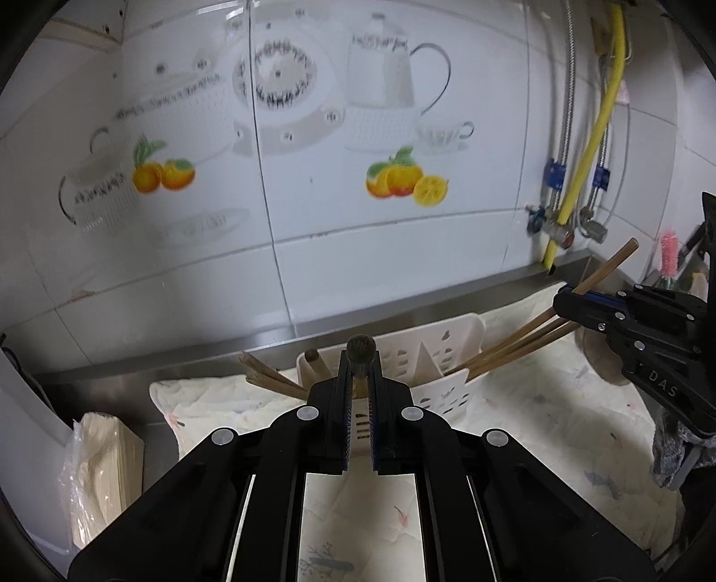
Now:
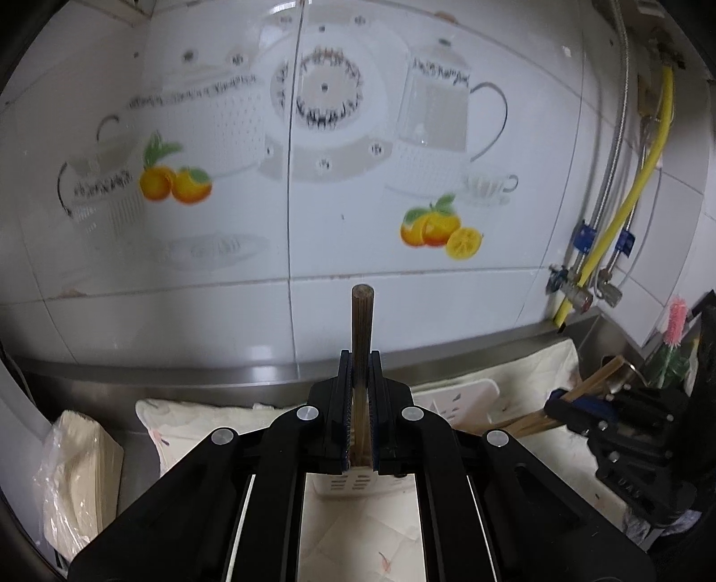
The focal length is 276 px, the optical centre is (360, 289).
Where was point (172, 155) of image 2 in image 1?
[158, 152]
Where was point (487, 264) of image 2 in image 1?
[458, 209]
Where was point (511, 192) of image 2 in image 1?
[468, 138]
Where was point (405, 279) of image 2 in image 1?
[380, 230]
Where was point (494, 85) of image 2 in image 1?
[433, 45]
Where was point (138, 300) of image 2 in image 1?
[142, 286]
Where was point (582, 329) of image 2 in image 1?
[575, 272]
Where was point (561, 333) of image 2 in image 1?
[552, 275]
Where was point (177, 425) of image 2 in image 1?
[189, 403]
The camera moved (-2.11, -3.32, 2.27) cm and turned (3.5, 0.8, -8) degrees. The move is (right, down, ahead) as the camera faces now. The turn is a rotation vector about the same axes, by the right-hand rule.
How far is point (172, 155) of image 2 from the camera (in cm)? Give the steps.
Same point in image 1: (158, 152)
Lens distortion: too large to triangulate
Estimated depth ≈ 15.5 cm
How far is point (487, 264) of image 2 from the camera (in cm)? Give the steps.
Same point in image 1: (458, 209)
Lens distortion: too large to triangulate
Estimated depth ≈ 30.1 cm
